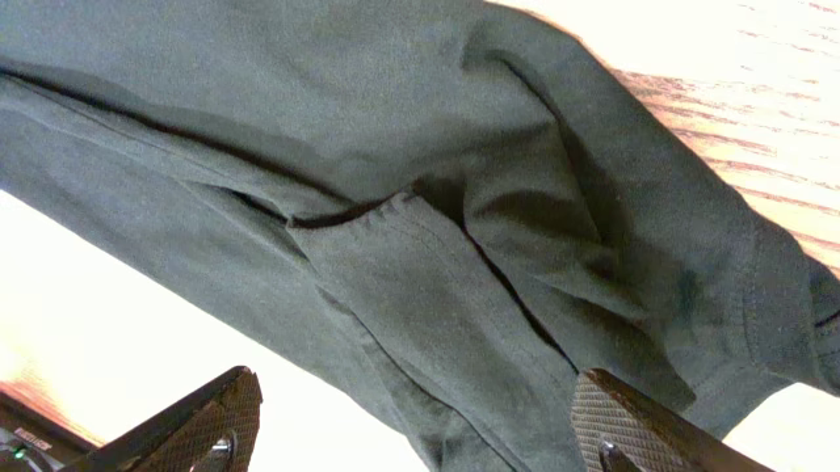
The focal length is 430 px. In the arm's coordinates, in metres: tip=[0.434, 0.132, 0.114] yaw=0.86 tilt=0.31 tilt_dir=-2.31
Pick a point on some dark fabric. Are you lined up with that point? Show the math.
Dark fabric: at (377, 169)
Spot straight below the gripper: (485, 236)
Gap right in the image ≈ -0.058 m
Gap up in the image ≈ 0.015 m
Image right, in the arm's axes = (cos(yaw), sin(yaw)) = (cos(0.86), sin(0.86)) = (0.652, 0.758)
Image up, in the arm's axes = (-sin(yaw), cos(yaw)) = (-0.758, 0.652)
Move = gap right × image right + gap up × image up = -0.058 × (0.652, 0.758) + 0.015 × (-0.758, 0.652) = (-0.049, -0.034) m
New position = tip + move = (0.434, 0.132) + (-0.049, -0.034) = (0.385, 0.098) m
Length of the move = √((-0.049)² + (-0.034)²) = 0.060 m
Lined up (within 0.02 m)? 0.060 ≥ 0.02, so no
